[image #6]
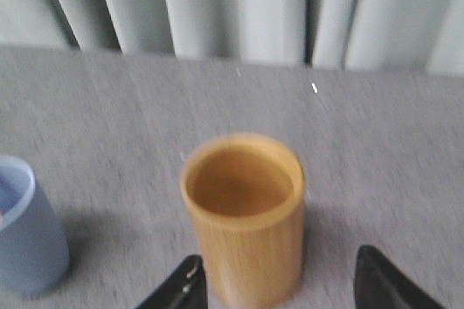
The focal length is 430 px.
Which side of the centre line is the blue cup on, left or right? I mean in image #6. Left.
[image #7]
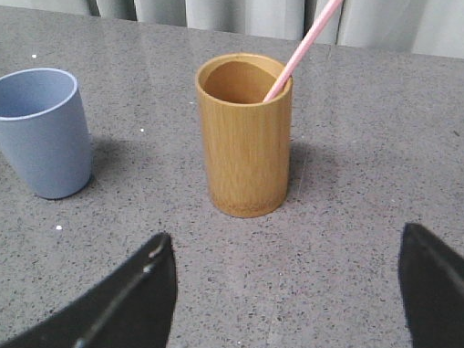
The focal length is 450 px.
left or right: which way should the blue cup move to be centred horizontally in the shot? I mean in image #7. Right.
